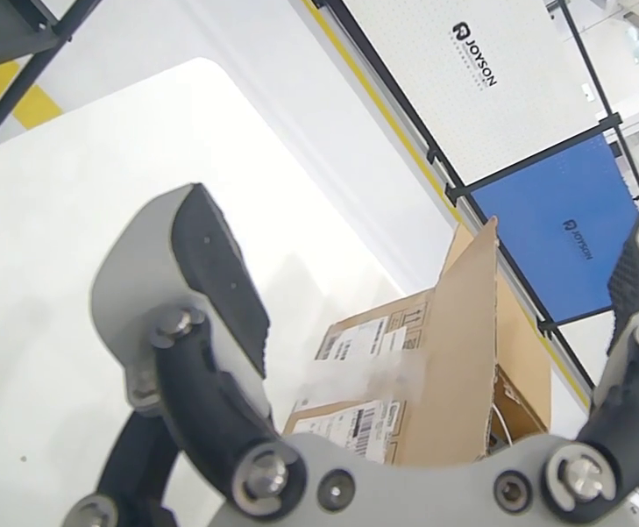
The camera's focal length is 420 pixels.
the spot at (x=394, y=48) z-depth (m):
2.3
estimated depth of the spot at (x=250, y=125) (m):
0.6
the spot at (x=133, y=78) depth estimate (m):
1.3
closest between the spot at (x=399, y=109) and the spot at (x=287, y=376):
spot at (x=287, y=376)
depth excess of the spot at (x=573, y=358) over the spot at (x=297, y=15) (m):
1.5
